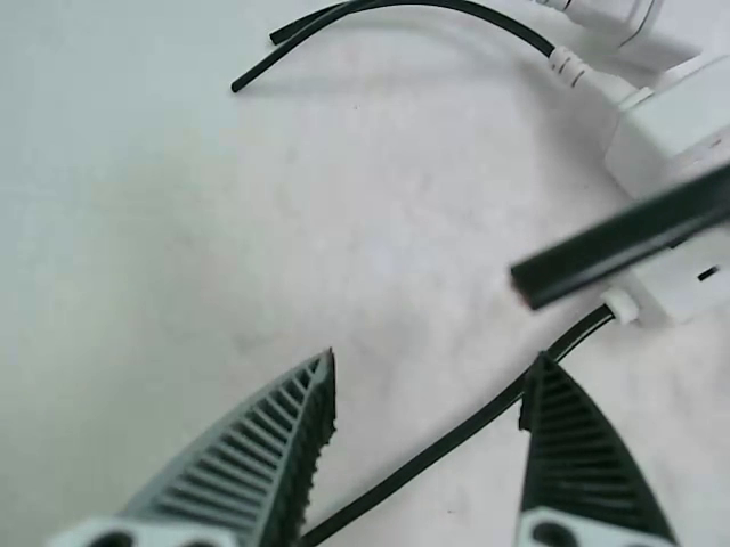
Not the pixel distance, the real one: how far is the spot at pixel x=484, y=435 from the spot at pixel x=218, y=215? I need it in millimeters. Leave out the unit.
113
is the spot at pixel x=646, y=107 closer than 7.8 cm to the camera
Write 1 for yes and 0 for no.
0
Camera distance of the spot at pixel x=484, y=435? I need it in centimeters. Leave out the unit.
15.1
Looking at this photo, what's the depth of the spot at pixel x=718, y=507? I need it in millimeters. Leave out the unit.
137
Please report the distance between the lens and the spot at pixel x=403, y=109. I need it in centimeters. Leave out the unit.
18.1
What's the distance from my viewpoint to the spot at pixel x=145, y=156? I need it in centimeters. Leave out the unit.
19.3
